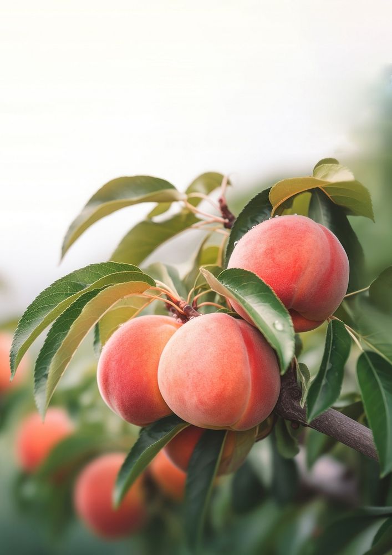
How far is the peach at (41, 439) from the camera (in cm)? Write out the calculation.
Edge pixels: (65, 412), (18, 461)
Actual span ≈ 14.4 cm
Span in the image = √((65 - 18)² + (461 - 412)²) = 68 px
Focal length ≈ 540 px
Distance from the camera = focal length × actual span / span in the image = 540 × 14.4 / 68 = 114.4 cm
